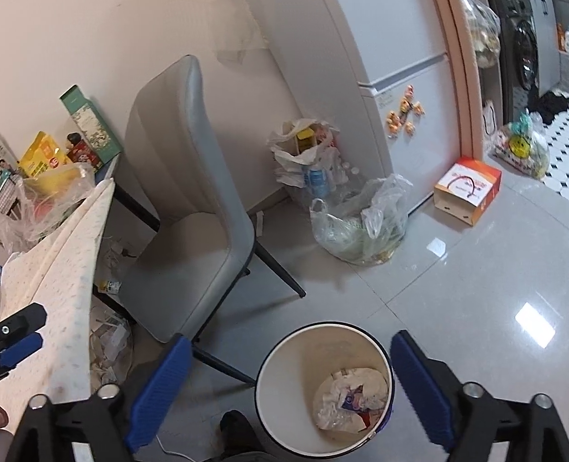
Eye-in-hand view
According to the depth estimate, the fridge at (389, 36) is 64.1 cm from the camera.
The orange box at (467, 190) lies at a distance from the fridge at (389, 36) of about 63.1 cm.
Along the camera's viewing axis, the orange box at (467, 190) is 90.4 cm out.
